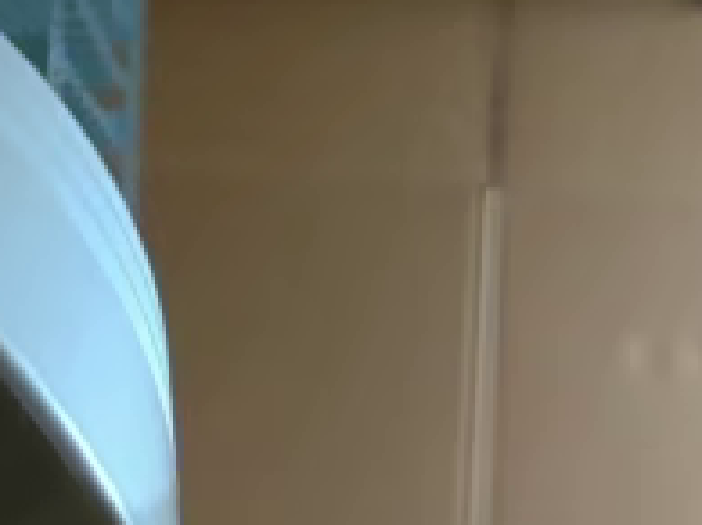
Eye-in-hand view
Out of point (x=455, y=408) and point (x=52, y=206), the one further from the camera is point (x=455, y=408).
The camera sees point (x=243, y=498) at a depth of 120 centimeters.
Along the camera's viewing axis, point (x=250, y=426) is 120 centimeters out.
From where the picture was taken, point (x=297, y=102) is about 122 centimeters away.
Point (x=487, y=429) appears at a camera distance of 123 centimeters.
